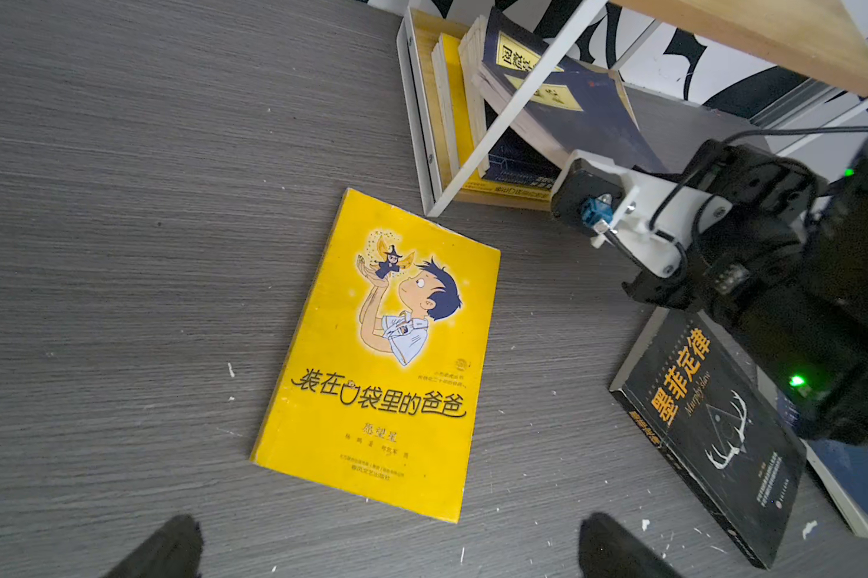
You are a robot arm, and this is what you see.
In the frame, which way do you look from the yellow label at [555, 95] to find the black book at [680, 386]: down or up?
Down.
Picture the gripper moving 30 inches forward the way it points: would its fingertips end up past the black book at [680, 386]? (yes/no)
Yes.
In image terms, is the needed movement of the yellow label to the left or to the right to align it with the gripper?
Left.
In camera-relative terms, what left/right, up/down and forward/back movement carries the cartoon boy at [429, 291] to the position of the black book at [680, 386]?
Right: 10.2 inches, down: 3.4 inches and forward: 2.8 inches.
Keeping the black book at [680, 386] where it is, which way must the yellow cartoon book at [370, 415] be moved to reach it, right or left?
Right.
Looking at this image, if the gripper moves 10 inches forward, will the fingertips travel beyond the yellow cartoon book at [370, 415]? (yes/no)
Yes.
